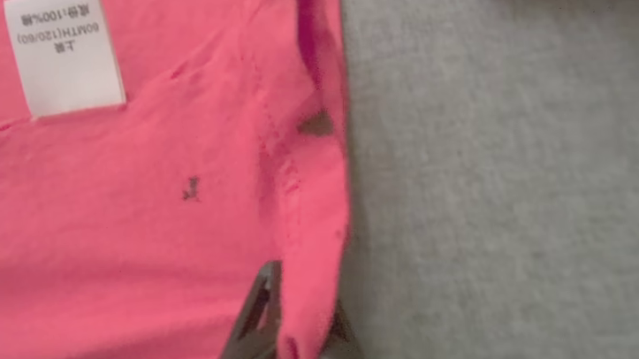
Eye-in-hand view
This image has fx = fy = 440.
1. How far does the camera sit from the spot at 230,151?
114 millimetres
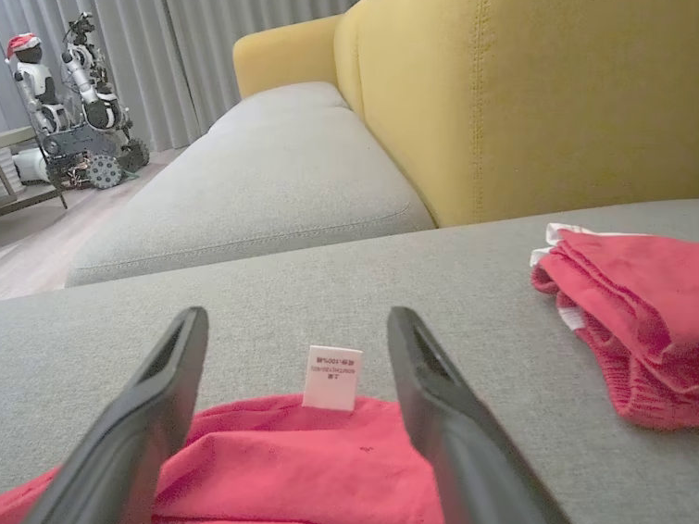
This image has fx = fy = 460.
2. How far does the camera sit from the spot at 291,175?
765 millimetres
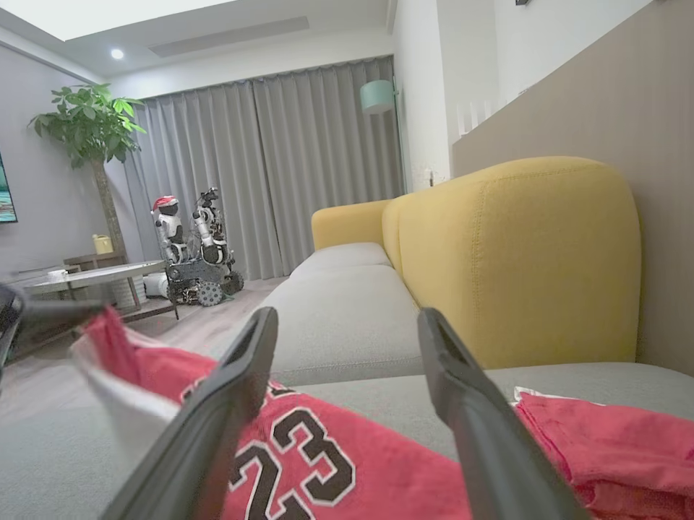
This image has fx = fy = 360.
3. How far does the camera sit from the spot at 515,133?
1122 millimetres
